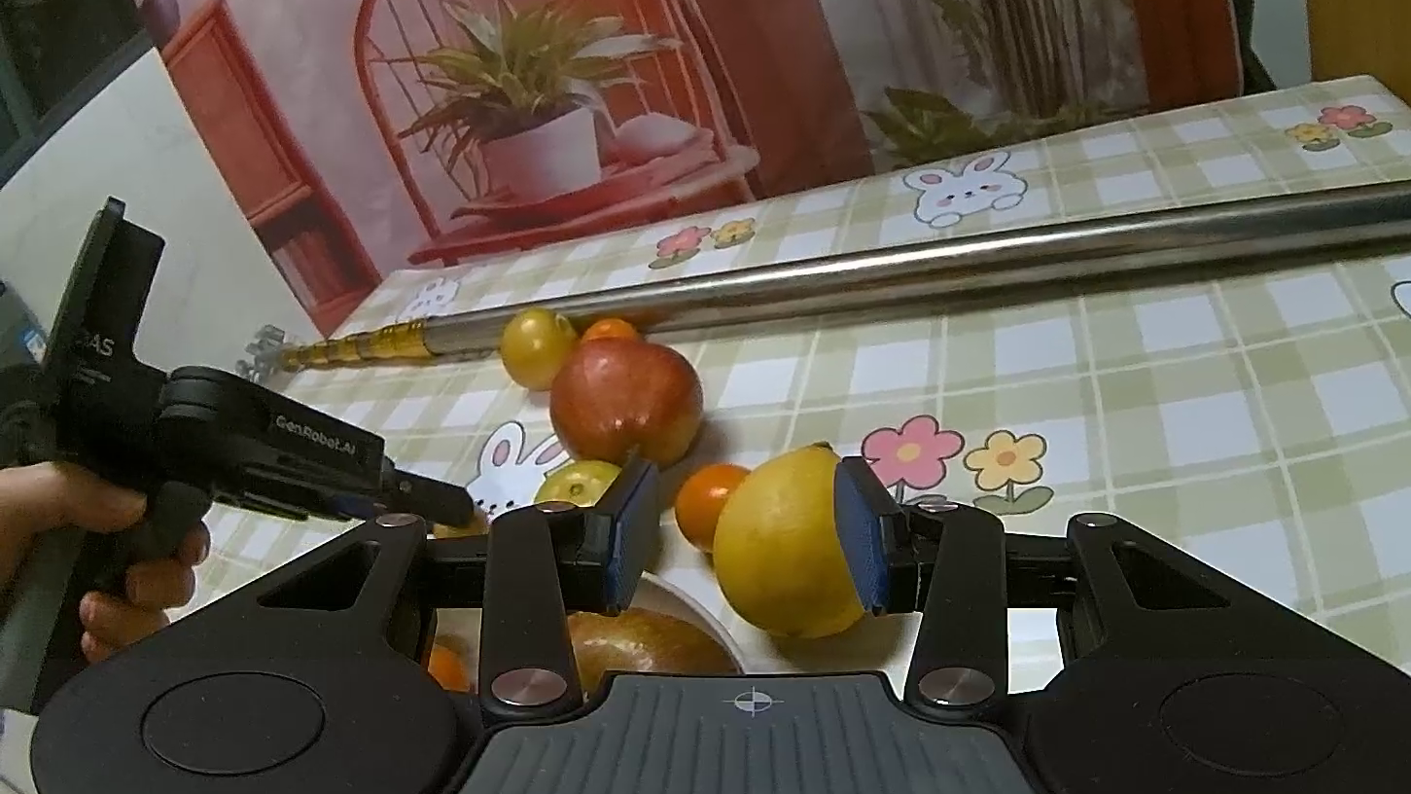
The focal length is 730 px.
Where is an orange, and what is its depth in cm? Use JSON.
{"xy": [693, 508], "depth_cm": 26.2}
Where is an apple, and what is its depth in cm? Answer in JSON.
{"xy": [623, 394], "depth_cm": 30.0}
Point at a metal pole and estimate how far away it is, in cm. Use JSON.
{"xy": [1067, 258], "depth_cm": 30.9}
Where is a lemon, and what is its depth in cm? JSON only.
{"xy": [780, 565], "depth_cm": 20.3}
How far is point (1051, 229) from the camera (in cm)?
31.6
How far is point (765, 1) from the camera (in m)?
0.630
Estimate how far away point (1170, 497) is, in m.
0.211
